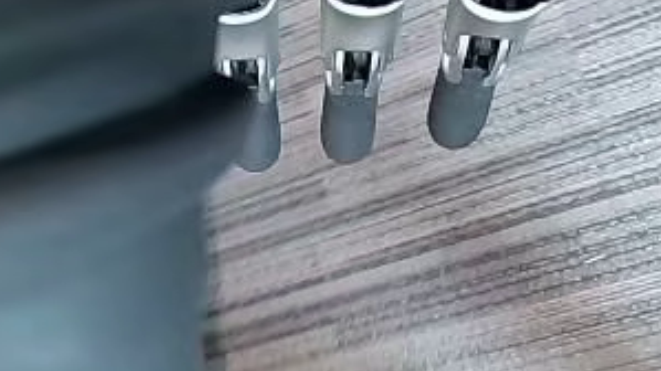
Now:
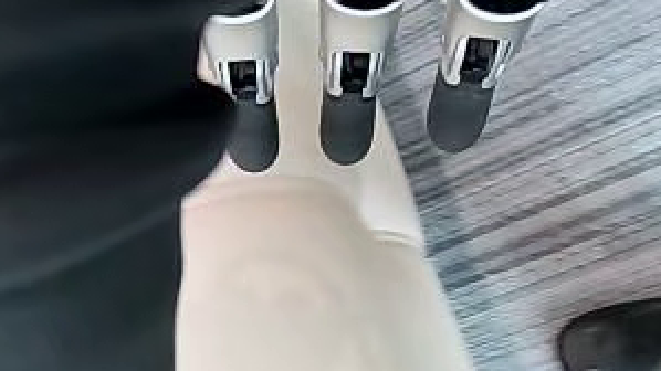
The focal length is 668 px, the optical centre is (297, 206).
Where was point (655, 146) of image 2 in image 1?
[402, 245]
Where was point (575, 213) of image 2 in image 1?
[322, 301]
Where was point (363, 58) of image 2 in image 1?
on the gripper
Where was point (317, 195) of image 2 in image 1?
out of view
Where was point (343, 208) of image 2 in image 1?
out of view
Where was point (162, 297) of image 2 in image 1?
on the gripper
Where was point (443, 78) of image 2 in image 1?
on the gripper
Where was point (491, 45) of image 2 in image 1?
on the gripper
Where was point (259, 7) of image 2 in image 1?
on the gripper
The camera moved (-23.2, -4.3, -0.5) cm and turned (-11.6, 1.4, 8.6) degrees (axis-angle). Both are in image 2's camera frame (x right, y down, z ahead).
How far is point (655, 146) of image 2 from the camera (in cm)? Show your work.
In image 1: (402, 245)
Lens distortion: small
With the camera's turn undone = (402, 245) rotated by (11.6, -1.4, -8.6) degrees = (381, 95)
Disparity in x = 381 - 655 = -274 px
Pixels from centre = 381 - 297 = 84 px
Depth = (focal length * move right - pixels from centre * move ahead) / disparity = (668 * (-23.2) - 84 * (-0.5)) / (-274) = (-15497.6 - (-42)) / (-274) = -15455.6 / (-274) = 56.4 cm
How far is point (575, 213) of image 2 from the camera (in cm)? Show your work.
In image 1: (322, 301)
Lens distortion: small
With the camera's turn undone = (322, 301) rotated by (11.6, -1.4, -8.6) degrees = (309, 162)
Disparity in x = 309 - 575 = -266 px
Pixels from centre = 309 - 297 = 12 px
Depth = (focal length * move right - pixels from centre * move ahead) / disparity = (668 * (-23.2) - 12 * (-0.5)) / (-266) = (-15497.6 - (-6)) / (-266) = -15491.6 / (-266) = 58.2 cm
